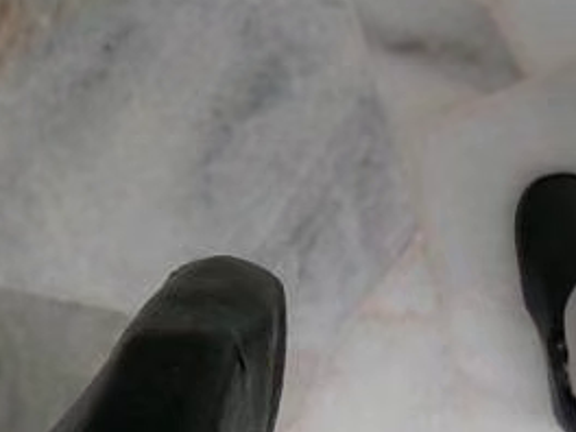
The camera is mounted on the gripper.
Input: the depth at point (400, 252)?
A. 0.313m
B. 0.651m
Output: B. 0.651m
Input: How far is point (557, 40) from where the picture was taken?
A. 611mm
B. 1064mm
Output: A. 611mm
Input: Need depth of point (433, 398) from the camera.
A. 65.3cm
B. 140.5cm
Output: A. 65.3cm
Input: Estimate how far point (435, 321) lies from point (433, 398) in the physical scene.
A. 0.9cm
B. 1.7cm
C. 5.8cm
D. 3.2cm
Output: C. 5.8cm
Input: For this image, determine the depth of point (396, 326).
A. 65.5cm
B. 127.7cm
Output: A. 65.5cm
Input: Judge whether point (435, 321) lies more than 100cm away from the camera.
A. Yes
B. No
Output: B. No
